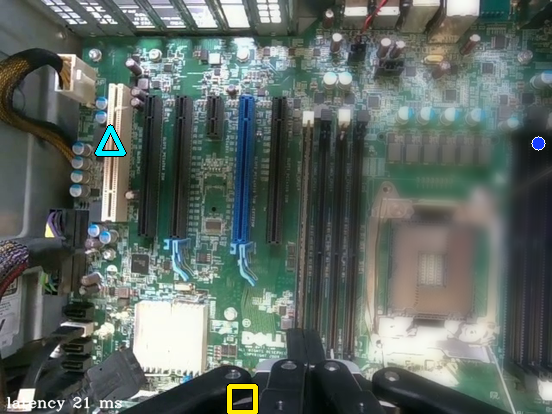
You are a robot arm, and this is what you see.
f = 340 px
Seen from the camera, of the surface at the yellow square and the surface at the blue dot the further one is the surface at the blue dot.
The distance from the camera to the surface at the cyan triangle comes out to 20.8 cm.
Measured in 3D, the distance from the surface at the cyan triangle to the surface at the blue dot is 25.6 cm.
